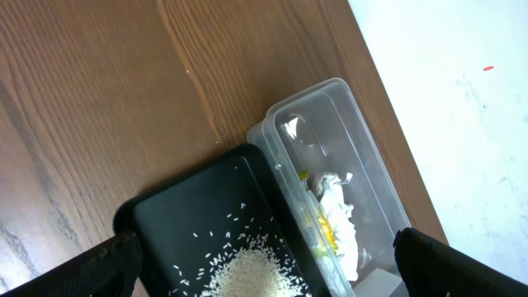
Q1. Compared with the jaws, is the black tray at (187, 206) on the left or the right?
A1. left

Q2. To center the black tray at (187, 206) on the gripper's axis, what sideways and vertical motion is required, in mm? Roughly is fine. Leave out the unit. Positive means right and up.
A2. (-99, -142)

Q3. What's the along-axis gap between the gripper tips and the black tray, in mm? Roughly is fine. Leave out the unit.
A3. 200

